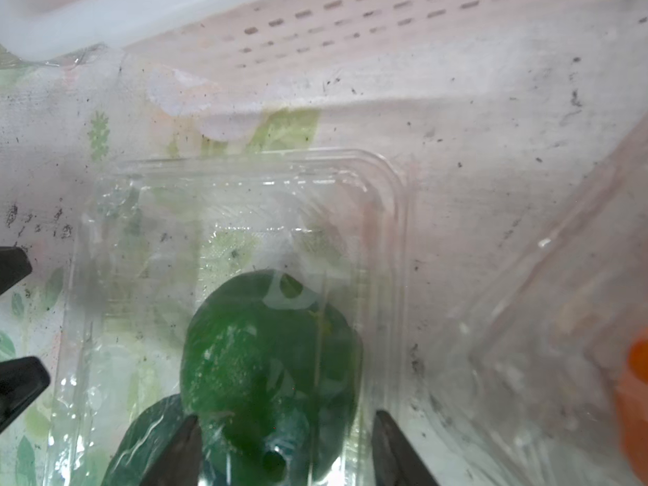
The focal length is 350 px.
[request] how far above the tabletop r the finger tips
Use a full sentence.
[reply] The fingertips are 7.2 cm off the tabletop.
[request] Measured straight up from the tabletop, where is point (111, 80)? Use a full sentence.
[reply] Relative to the tabletop, the height of point (111, 80) is 0.0 cm.
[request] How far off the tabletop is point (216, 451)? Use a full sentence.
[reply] Relative to the tabletop, the height of point (216, 451) is 6.8 cm.
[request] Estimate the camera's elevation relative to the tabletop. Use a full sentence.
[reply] The lens's height over the tabletop is 16.5 cm.
